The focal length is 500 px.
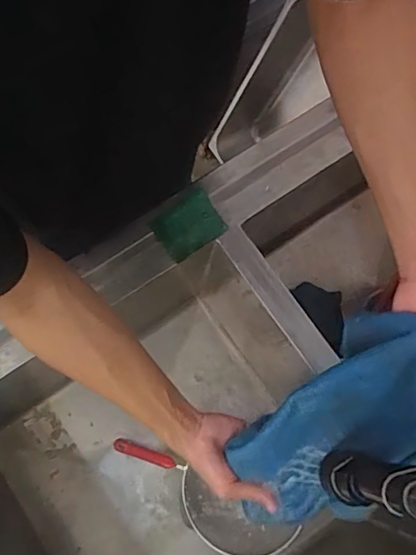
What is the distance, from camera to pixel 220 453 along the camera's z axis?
55.3cm

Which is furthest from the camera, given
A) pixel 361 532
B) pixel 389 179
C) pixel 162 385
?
pixel 361 532

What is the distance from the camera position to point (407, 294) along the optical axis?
46.8cm

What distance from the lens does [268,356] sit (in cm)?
100.3

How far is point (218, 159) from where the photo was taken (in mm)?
1454

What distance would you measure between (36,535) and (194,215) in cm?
62.4

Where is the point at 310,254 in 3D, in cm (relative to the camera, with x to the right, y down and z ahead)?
(20.7, -4.2, 105.2)

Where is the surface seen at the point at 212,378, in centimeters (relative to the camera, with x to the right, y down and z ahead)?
(0.7, 19.6, 93.9)

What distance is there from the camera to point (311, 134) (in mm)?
748

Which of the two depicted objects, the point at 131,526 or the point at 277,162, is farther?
the point at 131,526

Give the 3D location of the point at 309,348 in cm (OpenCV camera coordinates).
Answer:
(13.4, 9.8, 67.6)

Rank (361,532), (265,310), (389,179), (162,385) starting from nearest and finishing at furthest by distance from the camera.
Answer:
(389,179), (162,385), (265,310), (361,532)

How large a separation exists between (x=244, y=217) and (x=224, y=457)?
0.338m

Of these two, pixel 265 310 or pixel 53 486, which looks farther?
pixel 53 486

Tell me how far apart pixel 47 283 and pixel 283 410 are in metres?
0.282

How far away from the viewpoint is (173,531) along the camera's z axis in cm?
85.2

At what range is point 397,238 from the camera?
0.466m

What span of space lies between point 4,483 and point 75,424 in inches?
6.28

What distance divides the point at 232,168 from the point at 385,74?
0.320 meters

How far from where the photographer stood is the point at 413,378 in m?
0.452

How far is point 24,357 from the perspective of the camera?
0.632m

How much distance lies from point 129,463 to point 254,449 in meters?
0.417

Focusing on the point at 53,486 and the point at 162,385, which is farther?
the point at 53,486
